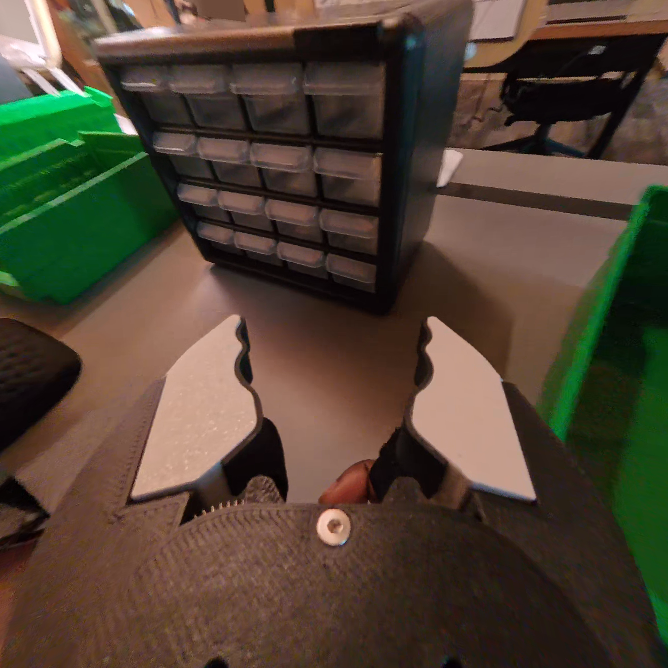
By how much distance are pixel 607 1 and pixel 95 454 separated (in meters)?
2.36

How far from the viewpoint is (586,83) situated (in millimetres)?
1321

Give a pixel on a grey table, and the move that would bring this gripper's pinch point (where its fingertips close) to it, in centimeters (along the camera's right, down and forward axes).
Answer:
(325, 347), offset (-0.8, 2.2, 14.0)

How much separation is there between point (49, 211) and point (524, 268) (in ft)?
1.78

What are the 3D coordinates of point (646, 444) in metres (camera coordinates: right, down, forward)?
(0.228, 0.080, 0.204)

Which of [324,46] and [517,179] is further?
[517,179]

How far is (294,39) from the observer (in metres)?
0.16

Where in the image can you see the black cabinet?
(405, 173)

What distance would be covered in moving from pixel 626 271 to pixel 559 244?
0.10 m

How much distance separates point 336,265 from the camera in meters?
0.28

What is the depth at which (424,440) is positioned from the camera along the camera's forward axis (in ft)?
0.23

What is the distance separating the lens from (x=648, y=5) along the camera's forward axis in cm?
113.2

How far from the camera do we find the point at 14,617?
43 mm

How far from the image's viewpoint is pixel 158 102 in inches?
9.52

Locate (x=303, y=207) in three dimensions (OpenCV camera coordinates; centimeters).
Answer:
(-2.7, -11.4, 25.3)

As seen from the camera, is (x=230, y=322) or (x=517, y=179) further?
(x=517, y=179)

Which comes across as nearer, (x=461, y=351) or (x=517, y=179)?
(x=461, y=351)

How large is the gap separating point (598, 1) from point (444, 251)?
2035 mm

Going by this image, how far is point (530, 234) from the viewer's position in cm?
37.0
